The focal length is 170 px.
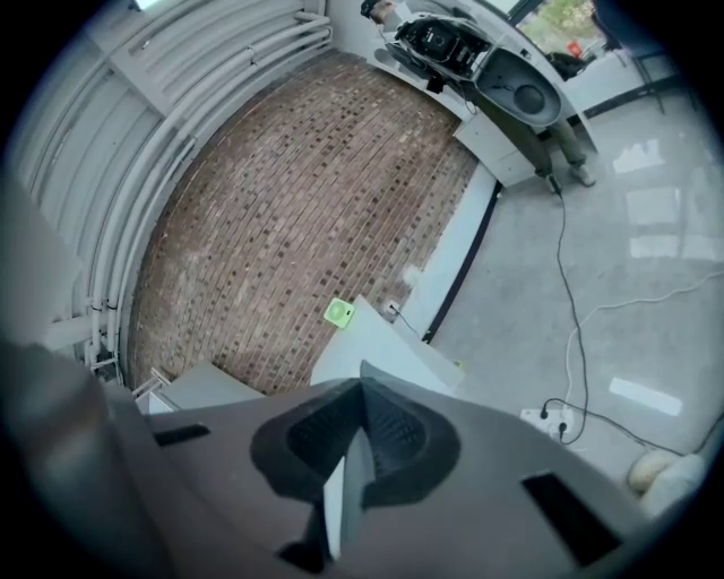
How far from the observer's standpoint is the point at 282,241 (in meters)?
1.14

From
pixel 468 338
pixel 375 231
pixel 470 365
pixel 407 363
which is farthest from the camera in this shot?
pixel 375 231

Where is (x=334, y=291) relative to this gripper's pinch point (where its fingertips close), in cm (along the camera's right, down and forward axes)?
(-20.0, -5.3, 113.2)

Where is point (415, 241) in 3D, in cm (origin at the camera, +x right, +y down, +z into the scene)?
(43.0, -40.4, 132.7)

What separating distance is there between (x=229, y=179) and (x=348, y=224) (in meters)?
1.05

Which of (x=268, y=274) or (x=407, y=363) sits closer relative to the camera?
(x=407, y=363)

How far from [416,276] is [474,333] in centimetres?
60.9

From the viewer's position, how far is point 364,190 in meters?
1.22

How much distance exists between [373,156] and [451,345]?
161.5 centimetres

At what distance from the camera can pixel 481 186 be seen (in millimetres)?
1401

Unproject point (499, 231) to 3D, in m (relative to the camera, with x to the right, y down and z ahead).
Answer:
(1.197, -0.526, 1.223)

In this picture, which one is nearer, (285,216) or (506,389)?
(506,389)

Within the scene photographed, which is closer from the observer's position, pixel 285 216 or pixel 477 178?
pixel 285 216

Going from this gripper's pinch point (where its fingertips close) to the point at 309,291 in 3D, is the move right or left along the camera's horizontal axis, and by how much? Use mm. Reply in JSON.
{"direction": "left", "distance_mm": 377}

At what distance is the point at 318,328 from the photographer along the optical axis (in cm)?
123.8

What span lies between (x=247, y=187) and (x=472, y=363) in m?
2.00

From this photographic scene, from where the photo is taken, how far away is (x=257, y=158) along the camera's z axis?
103.1 centimetres

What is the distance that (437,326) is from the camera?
1.37 metres

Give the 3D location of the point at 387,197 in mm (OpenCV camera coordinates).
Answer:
(197, -746, 1254)

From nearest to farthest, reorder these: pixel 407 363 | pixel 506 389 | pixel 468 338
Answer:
pixel 407 363
pixel 506 389
pixel 468 338

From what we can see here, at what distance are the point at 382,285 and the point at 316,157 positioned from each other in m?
1.15

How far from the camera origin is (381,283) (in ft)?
4.27

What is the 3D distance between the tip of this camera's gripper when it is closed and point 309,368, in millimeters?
1331

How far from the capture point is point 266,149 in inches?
40.80

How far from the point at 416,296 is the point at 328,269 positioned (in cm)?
72.8

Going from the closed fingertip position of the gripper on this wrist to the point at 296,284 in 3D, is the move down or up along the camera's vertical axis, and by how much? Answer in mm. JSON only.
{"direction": "up", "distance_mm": 102}

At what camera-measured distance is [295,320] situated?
3.945 ft
